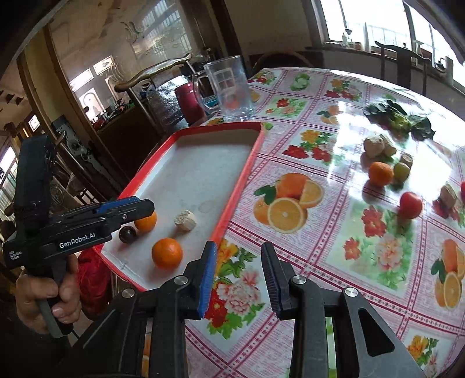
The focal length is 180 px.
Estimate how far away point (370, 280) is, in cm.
12.0
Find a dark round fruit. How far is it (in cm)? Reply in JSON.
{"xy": [128, 233], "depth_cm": 21.6}
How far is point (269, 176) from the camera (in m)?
0.242
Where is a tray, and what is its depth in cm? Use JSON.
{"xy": [247, 162], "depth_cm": 22.5}
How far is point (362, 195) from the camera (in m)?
0.181
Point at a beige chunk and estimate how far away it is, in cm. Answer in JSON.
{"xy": [185, 219], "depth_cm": 20.4}
